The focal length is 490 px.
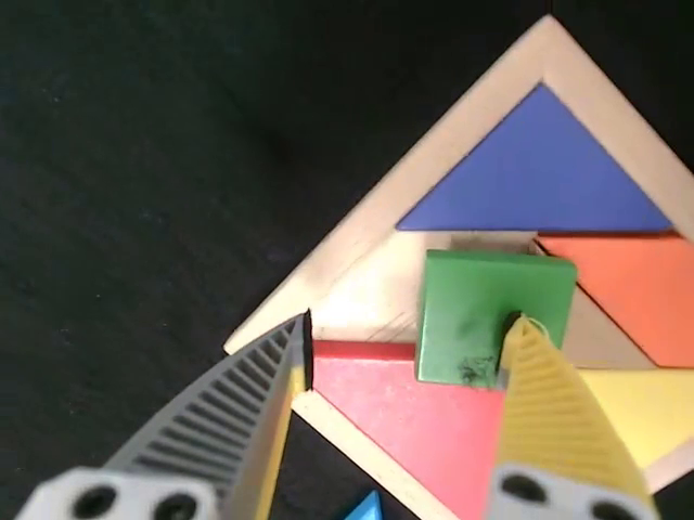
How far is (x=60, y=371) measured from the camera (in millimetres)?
161

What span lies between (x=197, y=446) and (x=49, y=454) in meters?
0.12

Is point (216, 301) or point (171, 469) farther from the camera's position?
point (216, 301)

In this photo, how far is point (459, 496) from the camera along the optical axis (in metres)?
0.15

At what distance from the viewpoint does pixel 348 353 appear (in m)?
0.14

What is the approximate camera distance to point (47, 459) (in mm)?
174

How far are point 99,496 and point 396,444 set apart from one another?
0.10 metres

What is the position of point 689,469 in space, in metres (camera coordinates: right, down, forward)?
(0.104, 0.063, 0.143)

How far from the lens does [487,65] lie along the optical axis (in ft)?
0.38

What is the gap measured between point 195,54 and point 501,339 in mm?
105

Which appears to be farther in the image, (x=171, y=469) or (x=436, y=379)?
(x=436, y=379)

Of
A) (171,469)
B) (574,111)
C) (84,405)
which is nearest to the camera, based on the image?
(171,469)

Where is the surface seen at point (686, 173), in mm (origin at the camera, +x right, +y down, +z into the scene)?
(82, -19, 115)

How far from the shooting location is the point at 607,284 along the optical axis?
0.412 ft

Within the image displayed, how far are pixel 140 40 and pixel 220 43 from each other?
0.02m

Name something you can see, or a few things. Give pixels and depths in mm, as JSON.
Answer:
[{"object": "orange parallelogram", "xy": [629, 288], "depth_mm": 125}, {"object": "green square", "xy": [488, 314], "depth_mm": 124}, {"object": "blue triangle", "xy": [538, 173], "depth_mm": 119}, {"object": "red triangle", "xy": [412, 427], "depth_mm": 148}]

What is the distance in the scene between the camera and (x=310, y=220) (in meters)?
0.14

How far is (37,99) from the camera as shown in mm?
132
